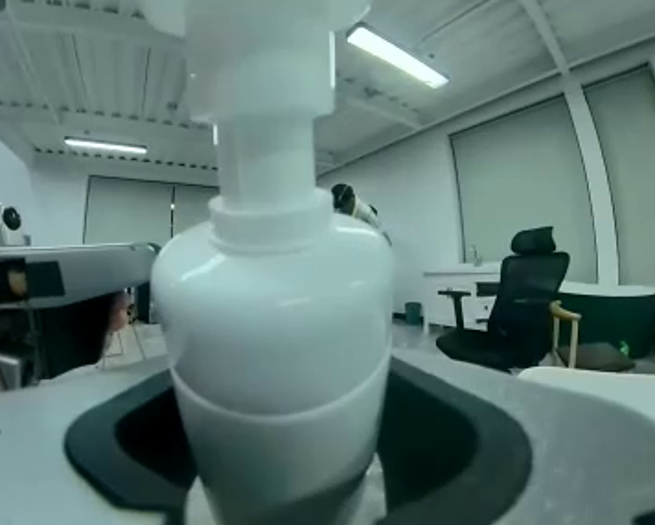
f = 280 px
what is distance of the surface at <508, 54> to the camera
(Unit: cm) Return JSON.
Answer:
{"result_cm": 210.1}
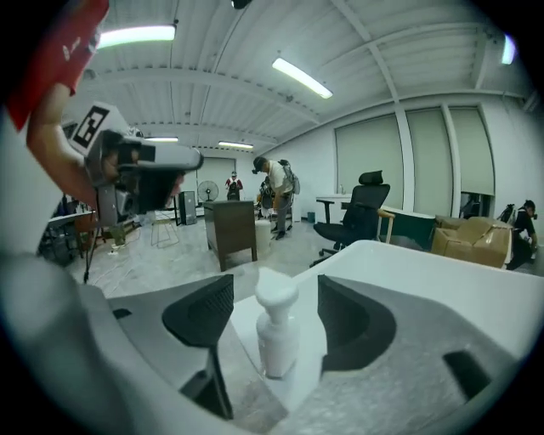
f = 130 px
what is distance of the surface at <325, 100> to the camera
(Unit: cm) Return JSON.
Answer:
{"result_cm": 211.5}
